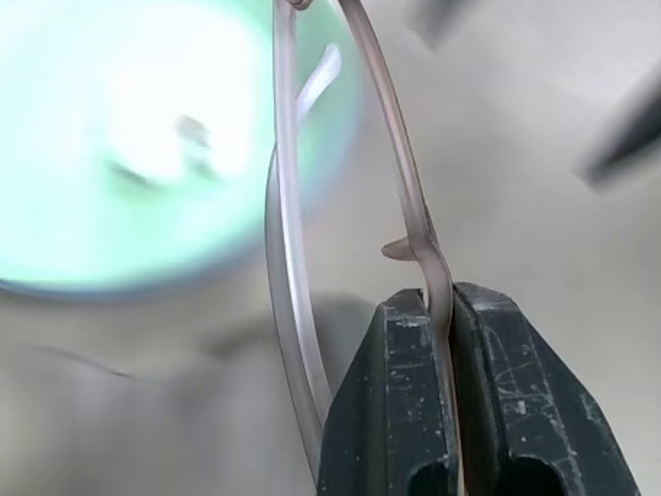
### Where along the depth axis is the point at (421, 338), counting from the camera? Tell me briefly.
That's 7.6 centimeters.

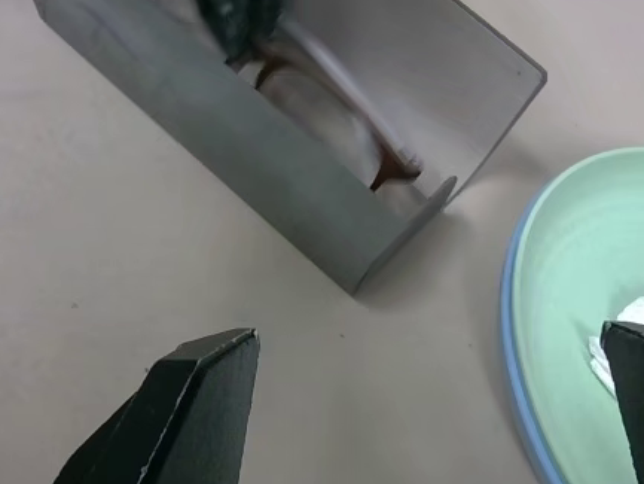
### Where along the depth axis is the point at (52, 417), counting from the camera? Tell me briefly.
That's 15.7 centimeters.

